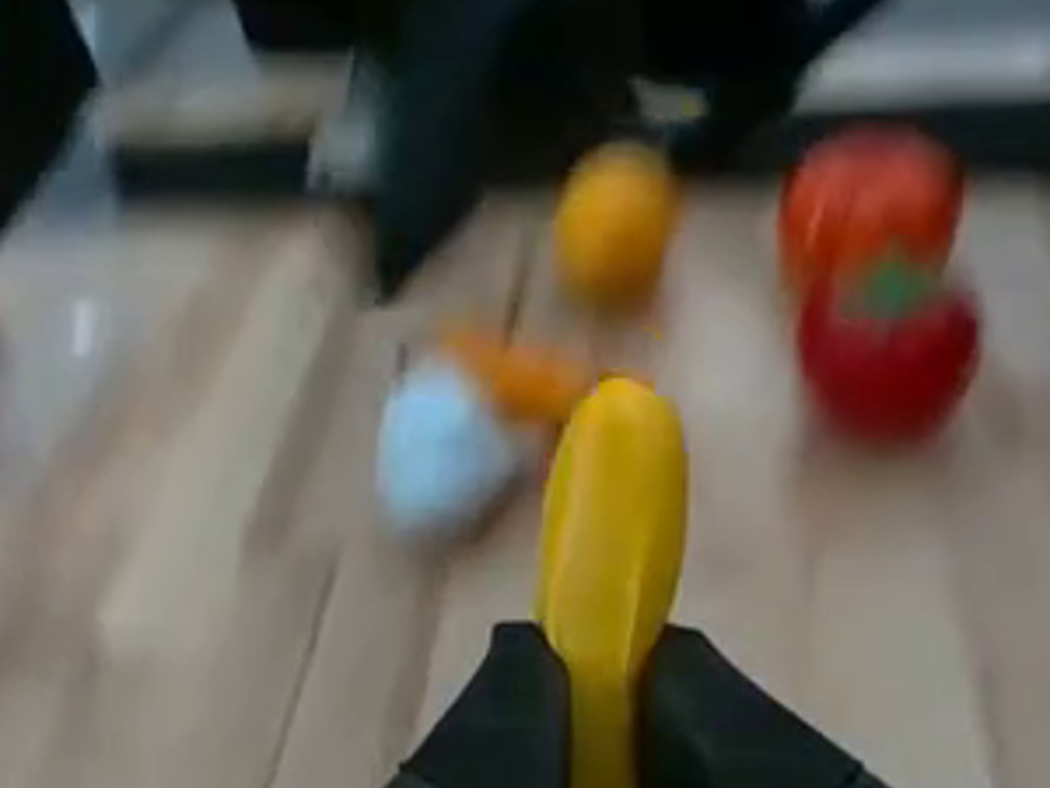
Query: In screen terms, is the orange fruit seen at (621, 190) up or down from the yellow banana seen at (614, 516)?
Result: up
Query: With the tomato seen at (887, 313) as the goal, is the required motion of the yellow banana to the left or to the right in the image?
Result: right
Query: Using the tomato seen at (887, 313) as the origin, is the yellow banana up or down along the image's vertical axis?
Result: down
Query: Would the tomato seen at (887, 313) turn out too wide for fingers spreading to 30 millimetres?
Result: yes
